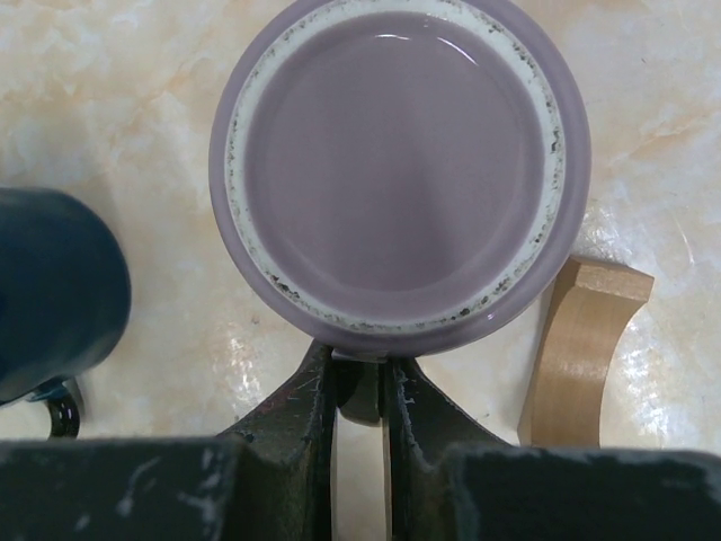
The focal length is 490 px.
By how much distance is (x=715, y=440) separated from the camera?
0.181m

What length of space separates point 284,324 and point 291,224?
0.365 ft

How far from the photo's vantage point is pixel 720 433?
0.590 ft

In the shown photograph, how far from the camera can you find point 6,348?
165mm

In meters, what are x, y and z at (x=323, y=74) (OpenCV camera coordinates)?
(-0.007, -0.040, 0.100)

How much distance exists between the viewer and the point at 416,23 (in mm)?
94

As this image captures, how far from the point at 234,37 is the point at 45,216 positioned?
0.336ft

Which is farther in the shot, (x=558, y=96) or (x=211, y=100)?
(x=211, y=100)

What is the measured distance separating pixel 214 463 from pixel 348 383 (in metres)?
0.068

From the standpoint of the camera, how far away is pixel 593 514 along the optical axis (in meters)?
0.030

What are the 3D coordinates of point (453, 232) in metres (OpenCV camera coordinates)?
(0.019, -0.008, 0.098)

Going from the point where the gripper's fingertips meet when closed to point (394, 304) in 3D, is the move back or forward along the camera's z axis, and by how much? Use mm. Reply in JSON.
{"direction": "back", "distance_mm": 49}

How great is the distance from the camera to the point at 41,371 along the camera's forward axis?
186mm

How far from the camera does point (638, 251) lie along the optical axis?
6.95 inches

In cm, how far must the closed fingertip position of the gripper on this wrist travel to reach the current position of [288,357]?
7.1

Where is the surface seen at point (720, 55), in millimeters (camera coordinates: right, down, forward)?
(124, -74, 162)

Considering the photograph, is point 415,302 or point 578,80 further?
point 578,80

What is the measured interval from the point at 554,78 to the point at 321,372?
0.075 m

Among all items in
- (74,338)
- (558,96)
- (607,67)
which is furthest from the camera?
(74,338)

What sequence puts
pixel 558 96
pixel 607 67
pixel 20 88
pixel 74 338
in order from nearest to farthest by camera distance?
pixel 558 96 < pixel 607 67 < pixel 74 338 < pixel 20 88

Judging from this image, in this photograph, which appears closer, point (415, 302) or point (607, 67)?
point (415, 302)

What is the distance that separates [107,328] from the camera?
211 millimetres

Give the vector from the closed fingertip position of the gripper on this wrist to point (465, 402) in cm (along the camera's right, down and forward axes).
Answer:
(4.2, 3.3, 4.9)

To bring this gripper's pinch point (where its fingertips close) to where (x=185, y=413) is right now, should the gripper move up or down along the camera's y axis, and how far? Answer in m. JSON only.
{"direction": "down", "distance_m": 0.044}

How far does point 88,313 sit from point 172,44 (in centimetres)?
11.4

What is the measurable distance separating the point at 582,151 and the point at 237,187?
0.069 meters

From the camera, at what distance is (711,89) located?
0.538 feet
